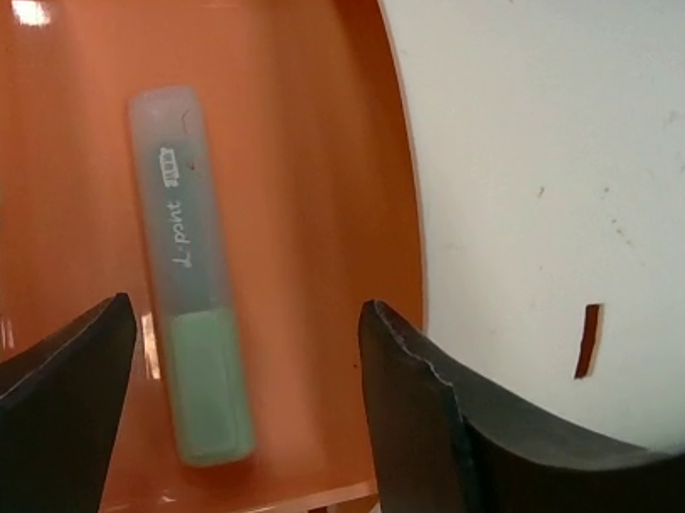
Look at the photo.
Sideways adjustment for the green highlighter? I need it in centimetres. 1.8 centimetres to the left
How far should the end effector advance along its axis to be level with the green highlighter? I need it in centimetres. 3.3 centimetres
